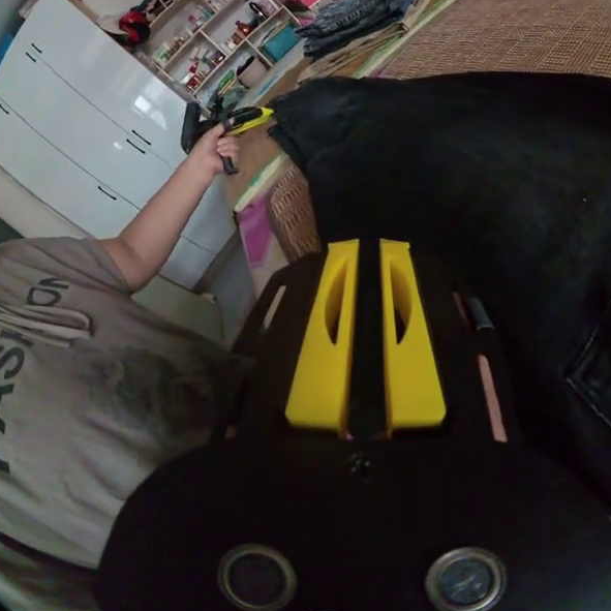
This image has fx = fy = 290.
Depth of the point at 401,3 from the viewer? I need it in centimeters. 47.3 cm
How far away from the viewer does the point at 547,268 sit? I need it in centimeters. 17.8 cm
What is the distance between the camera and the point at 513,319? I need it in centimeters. 19.0 cm
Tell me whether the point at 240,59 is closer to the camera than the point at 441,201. no
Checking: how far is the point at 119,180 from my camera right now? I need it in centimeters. 239.8 cm
